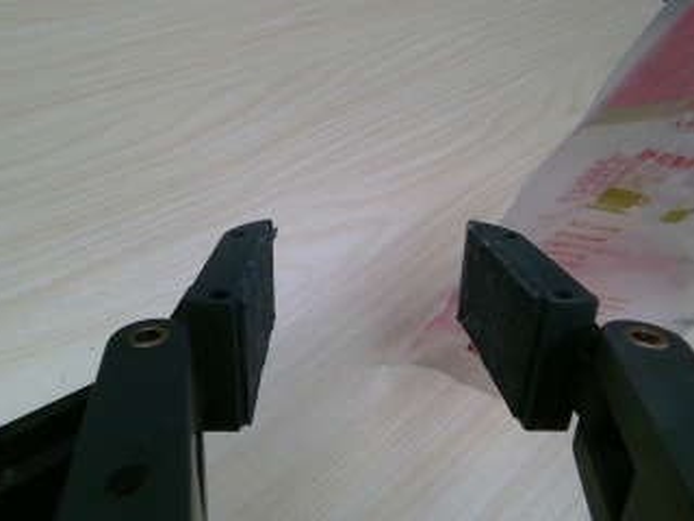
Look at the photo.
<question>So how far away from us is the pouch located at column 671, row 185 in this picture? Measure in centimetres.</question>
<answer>11.2</answer>
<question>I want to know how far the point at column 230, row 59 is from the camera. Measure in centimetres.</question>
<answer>31.8</answer>
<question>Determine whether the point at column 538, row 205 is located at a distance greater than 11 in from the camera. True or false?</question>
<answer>False.</answer>
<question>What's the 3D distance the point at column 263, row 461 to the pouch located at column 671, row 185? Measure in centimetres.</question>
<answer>16.1</answer>
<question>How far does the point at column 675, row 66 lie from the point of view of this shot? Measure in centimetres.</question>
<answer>8.9</answer>
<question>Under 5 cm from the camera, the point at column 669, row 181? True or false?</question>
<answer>False.</answer>
